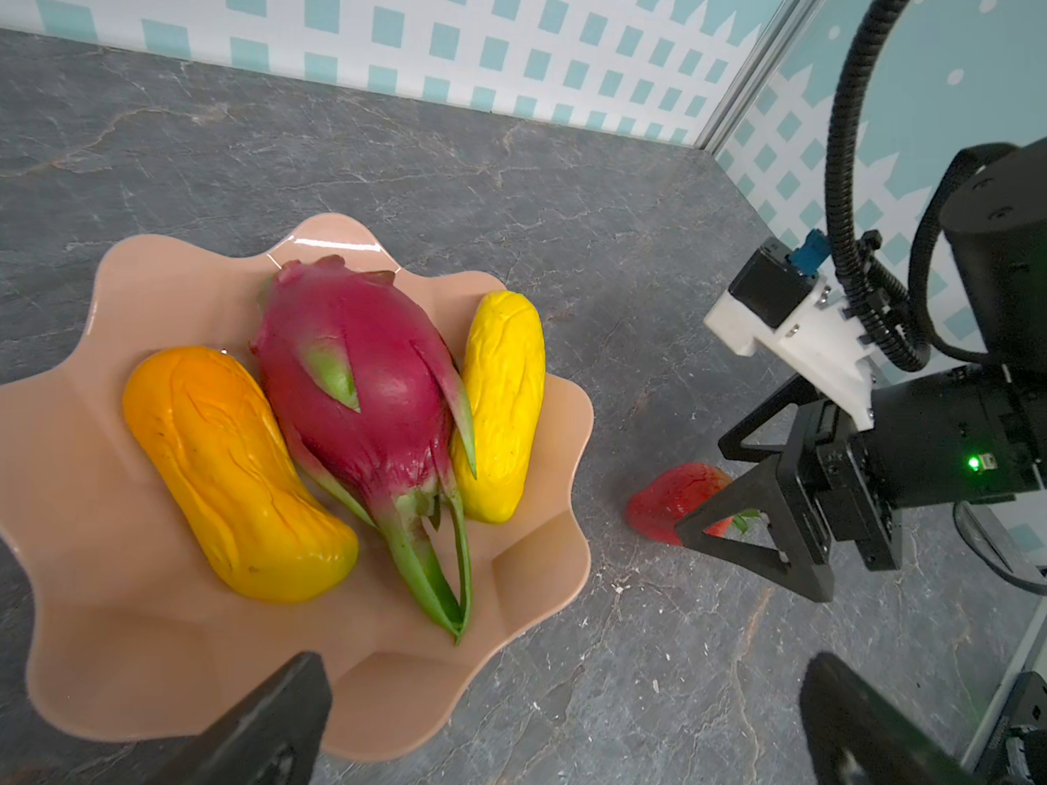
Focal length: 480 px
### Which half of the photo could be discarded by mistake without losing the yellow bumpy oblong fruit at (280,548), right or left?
Right.

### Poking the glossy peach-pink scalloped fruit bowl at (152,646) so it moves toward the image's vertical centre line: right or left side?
Left.

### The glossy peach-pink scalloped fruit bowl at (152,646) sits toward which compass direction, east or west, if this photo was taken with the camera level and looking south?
East.

